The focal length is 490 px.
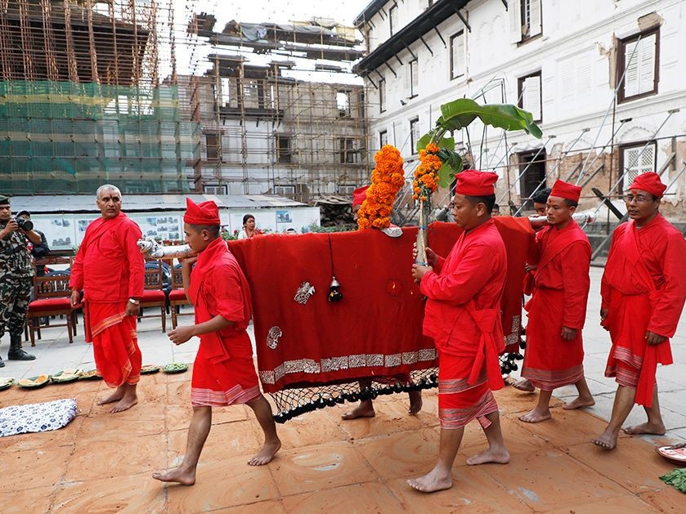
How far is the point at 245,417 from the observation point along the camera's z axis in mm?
3827

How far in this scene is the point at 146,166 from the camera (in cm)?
2048

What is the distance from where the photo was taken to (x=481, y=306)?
8.90 ft

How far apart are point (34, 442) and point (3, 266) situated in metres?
2.86

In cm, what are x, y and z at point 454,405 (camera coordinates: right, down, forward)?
(62, 83, 275)

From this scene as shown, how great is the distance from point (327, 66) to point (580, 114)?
16.9m

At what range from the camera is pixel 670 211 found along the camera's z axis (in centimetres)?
1359

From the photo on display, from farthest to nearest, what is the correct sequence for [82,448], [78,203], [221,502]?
[78,203]
[82,448]
[221,502]

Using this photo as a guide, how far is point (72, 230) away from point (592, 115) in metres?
17.4

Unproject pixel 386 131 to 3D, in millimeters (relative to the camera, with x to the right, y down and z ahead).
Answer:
(2473, -7183, 28034)

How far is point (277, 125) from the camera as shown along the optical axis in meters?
27.0

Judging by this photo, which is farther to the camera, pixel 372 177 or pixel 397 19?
pixel 397 19

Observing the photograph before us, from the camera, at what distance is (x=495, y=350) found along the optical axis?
8.83 ft

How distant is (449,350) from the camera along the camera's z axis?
2.73 meters

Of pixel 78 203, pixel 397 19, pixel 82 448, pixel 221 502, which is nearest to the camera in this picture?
pixel 221 502

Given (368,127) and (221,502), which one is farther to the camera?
(368,127)

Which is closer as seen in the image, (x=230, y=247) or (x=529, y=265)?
(x=230, y=247)

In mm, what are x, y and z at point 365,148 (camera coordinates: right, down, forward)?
(1285, -6405, 28720)

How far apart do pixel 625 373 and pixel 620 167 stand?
13827mm

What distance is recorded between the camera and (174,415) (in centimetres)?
391

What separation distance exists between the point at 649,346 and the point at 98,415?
4.08m

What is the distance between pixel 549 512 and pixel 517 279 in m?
1.56

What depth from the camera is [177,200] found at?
19335mm
